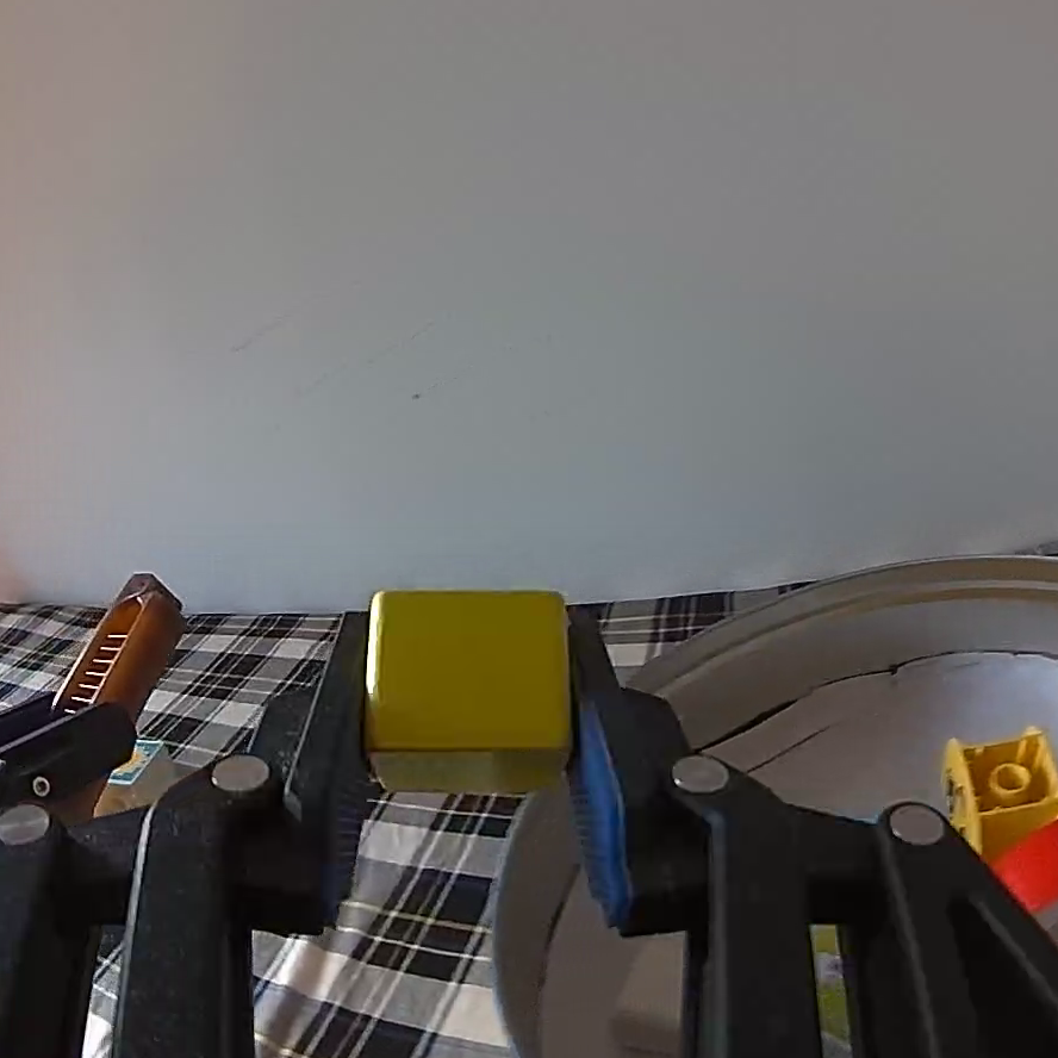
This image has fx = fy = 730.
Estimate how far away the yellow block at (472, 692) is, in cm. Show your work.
Physical size ≈ 2.8 cm
Endpoints: (366, 692), (568, 692)
Size in pixels = 568 − 366 = 202 px
Distance = focal length × physical size / size in pixels = 730 × 2.8 / 202 = 10.1 cm
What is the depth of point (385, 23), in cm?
34.8
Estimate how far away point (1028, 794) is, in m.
0.143
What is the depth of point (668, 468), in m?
0.380
